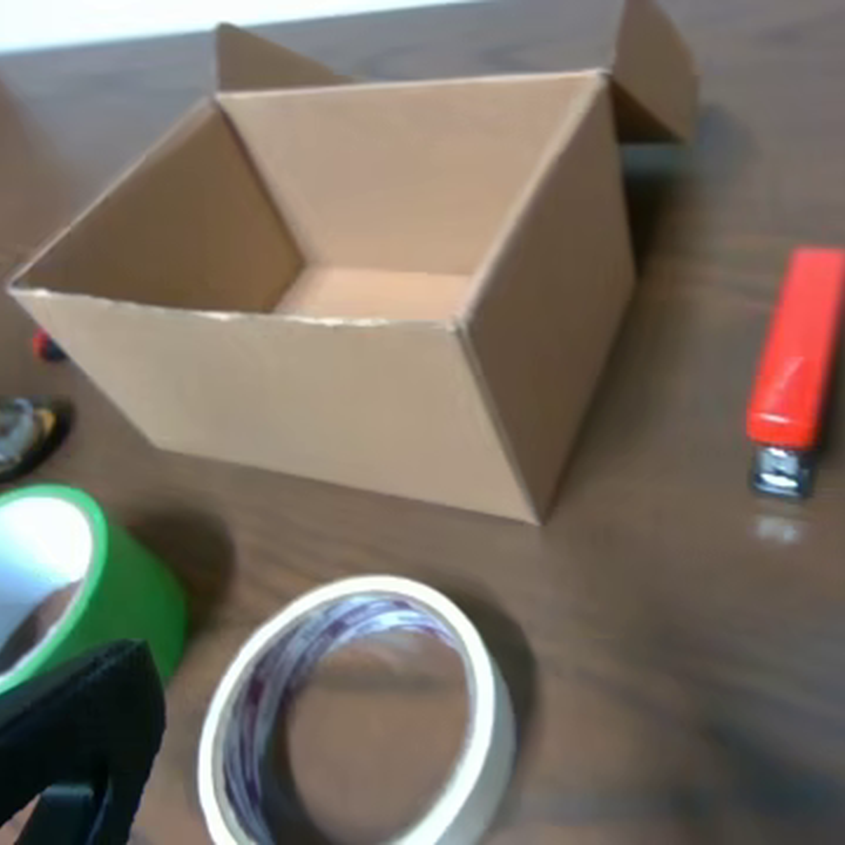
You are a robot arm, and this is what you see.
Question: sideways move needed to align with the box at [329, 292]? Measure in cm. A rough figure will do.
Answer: Left 10 centimeters

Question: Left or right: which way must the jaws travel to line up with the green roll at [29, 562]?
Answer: Left

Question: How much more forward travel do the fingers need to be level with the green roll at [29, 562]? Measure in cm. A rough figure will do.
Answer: 17 centimeters

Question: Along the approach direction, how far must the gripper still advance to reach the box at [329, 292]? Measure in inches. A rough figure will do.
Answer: 12 inches

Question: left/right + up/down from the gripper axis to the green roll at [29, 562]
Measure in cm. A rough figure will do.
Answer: Left 19 centimeters and down 10 centimeters

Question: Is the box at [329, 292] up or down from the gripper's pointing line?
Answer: Down

